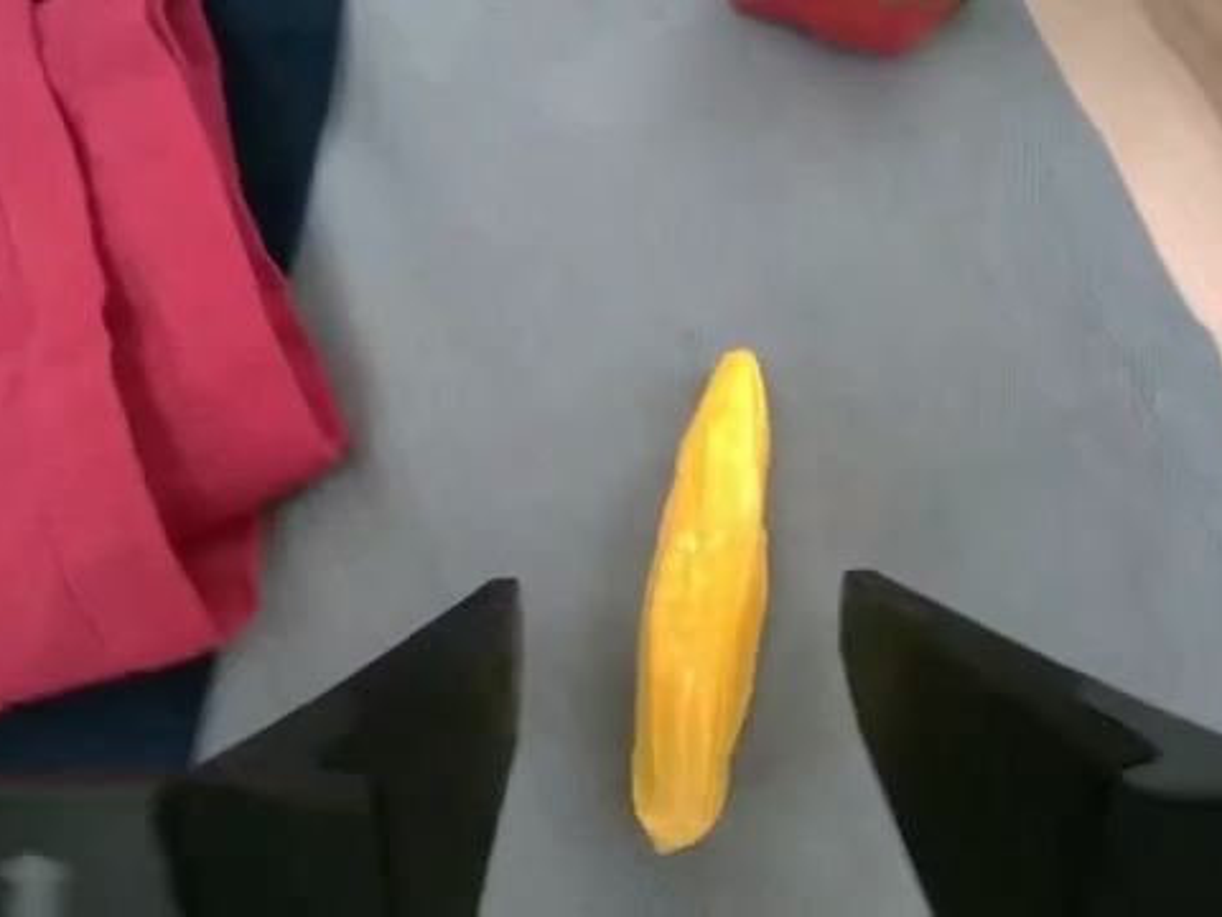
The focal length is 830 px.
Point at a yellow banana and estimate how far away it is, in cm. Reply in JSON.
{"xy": [709, 571], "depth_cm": 11.5}
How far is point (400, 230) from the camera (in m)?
0.14
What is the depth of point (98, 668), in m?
0.12
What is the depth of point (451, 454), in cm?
13.2
